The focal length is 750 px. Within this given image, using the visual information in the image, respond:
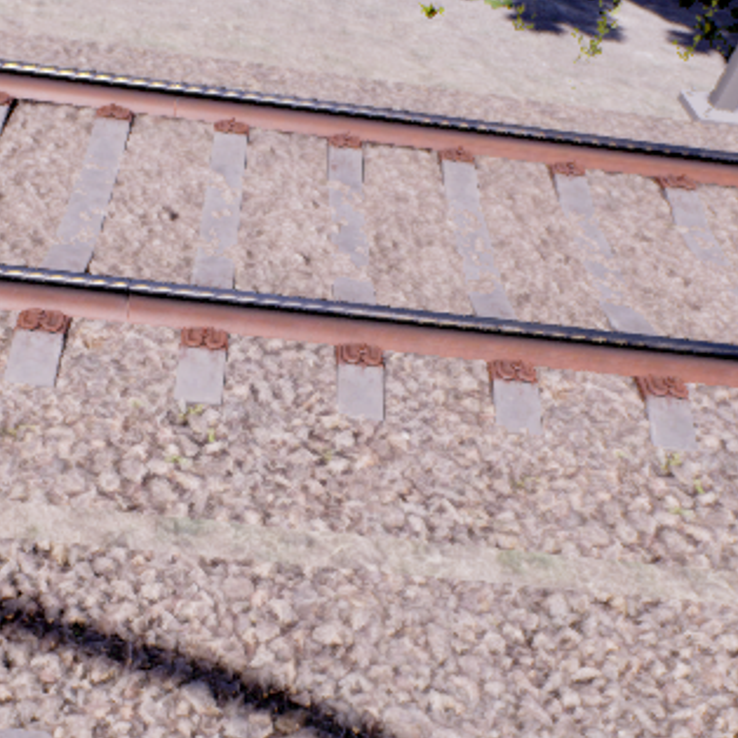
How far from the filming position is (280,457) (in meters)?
3.35

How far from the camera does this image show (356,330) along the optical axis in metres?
3.79

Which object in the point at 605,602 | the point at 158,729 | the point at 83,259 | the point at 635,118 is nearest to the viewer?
the point at 158,729

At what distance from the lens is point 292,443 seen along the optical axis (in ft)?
11.2

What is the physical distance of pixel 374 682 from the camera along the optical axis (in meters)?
2.64

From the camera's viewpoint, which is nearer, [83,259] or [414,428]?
[414,428]

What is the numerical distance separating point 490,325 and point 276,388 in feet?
3.59

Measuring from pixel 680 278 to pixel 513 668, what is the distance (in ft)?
9.75

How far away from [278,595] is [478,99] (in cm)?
485

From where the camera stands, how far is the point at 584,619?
10.2 feet

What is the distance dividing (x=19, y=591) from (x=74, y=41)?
4987 mm

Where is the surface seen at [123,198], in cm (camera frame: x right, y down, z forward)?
(-148, -100, 443)

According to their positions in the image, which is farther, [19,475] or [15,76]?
[15,76]

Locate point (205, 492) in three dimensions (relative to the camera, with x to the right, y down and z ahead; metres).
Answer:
(-0.71, 0.54, 3.14)

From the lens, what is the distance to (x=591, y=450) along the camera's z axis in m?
3.75

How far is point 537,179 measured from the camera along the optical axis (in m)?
5.51

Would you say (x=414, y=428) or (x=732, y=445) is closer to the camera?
(x=414, y=428)

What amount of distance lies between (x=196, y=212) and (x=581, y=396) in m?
2.39

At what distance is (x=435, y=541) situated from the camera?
10.7 feet

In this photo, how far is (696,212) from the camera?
5.53 meters

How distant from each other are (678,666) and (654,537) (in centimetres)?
66

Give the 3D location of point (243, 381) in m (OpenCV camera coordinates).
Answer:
(-0.61, 0.07, 3.55)

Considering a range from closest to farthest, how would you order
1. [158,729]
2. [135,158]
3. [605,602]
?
1. [158,729]
2. [605,602]
3. [135,158]
